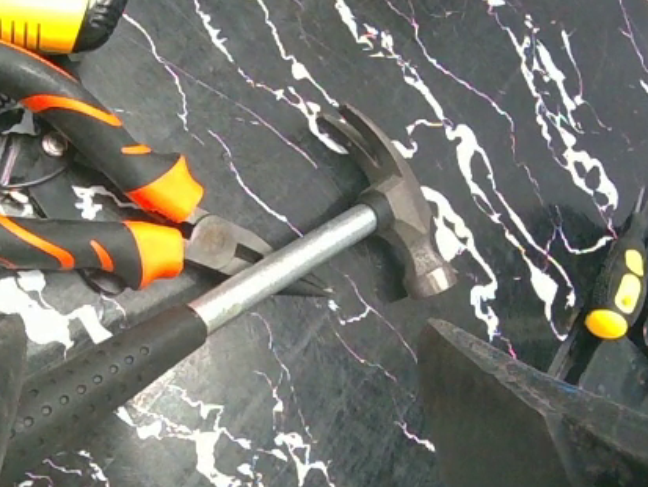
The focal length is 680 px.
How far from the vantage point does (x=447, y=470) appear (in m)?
0.135

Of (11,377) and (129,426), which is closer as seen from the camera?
(11,377)

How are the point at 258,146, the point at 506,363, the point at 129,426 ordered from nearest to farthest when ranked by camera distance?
the point at 506,363, the point at 129,426, the point at 258,146

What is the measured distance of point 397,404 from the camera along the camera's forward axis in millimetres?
268

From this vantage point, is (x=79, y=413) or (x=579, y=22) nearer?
(x=79, y=413)

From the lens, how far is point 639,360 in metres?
0.367

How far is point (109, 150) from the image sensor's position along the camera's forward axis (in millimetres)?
192

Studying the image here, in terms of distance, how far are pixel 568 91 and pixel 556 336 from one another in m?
0.133

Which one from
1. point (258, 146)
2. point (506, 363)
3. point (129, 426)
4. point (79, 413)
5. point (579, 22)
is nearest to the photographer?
point (506, 363)

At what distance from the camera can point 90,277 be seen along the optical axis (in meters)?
0.203

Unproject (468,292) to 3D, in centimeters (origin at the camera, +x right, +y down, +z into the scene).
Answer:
(6.1, 2.1, 30.3)

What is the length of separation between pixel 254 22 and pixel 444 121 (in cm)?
10.1

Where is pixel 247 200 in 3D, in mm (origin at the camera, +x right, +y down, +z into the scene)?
(-28, -16, 245)

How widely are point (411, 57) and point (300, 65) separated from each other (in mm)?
63

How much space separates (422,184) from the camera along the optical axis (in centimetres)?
30.0

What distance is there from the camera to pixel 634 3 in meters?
0.438

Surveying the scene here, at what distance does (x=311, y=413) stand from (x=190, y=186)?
9.4cm

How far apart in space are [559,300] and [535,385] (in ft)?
0.802

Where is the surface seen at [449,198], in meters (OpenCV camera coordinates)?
(0.054, -0.020, 0.308)

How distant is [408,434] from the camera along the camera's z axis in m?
0.269

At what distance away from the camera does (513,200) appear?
1.094 ft

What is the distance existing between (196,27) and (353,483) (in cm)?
17.6
